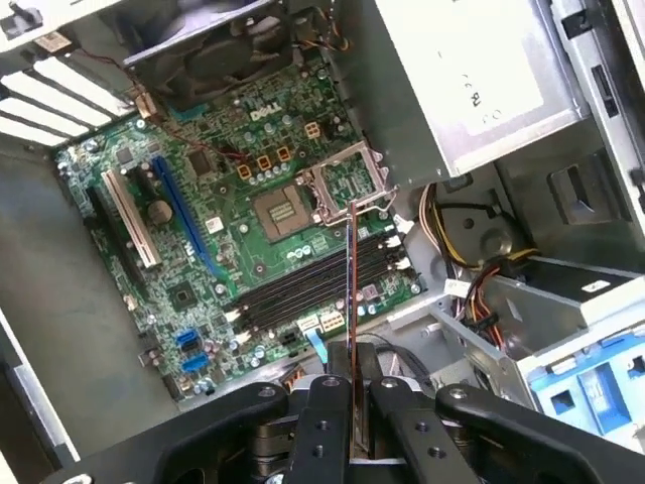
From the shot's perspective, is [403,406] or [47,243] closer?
[403,406]

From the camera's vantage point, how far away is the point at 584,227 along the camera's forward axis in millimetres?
264

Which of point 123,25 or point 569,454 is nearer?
point 569,454

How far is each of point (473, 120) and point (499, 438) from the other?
0.16 metres

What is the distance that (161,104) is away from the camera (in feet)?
1.08

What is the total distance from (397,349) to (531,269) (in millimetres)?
136

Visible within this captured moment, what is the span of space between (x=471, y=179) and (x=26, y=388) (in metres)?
0.35

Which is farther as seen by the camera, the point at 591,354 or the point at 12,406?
the point at 591,354

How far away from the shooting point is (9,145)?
291mm

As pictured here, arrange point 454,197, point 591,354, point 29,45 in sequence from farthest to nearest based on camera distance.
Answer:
point 454,197, point 591,354, point 29,45

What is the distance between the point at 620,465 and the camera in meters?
0.07

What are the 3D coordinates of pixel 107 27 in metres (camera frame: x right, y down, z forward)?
(-0.108, -0.109, 0.196)

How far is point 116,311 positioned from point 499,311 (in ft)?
1.06

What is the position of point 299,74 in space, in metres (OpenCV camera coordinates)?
(-0.020, -0.147, 0.337)

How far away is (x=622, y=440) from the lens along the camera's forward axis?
0.22m

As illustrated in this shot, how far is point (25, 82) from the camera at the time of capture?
23.4cm

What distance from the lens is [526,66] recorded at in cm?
20.6

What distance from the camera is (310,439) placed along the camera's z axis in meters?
0.09

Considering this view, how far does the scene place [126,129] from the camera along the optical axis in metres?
0.34

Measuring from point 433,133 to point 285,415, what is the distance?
159mm

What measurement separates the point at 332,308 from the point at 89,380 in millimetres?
189

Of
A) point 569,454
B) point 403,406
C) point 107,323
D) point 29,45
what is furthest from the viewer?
point 107,323

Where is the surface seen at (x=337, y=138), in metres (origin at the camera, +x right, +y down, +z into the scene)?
(0.012, -0.093, 0.343)
